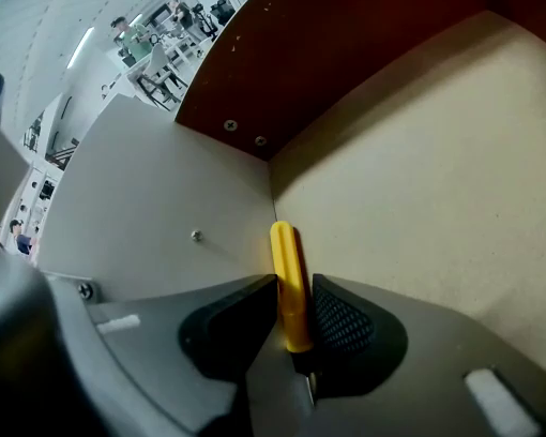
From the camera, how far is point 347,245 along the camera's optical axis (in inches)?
3.77

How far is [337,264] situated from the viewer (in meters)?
0.103

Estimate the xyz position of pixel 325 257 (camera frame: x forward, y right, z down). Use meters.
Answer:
(0.107, 0.036, 0.028)

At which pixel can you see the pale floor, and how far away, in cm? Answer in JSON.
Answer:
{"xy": [437, 165], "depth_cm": 5.6}

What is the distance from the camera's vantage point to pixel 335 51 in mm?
72

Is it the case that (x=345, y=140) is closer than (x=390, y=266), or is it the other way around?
(x=390, y=266)

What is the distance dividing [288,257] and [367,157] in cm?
9.1

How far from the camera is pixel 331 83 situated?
9.4 centimetres

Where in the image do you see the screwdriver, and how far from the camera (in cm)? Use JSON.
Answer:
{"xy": [288, 273], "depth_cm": 11.8}

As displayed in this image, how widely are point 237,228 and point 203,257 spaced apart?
3.3 centimetres

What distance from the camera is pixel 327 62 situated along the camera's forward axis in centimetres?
7.9

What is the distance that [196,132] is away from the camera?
4.97 inches

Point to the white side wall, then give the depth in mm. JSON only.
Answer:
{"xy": [147, 197], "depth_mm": 88}

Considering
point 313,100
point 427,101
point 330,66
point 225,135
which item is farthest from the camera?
point 225,135

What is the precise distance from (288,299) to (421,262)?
0.091m

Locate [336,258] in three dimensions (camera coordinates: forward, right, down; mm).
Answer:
(101, 41, 27)

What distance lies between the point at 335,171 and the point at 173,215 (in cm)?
11.2

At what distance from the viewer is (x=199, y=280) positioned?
0.304 ft

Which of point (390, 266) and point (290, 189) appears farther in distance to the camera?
point (290, 189)

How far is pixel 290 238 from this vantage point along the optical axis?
5.09 inches
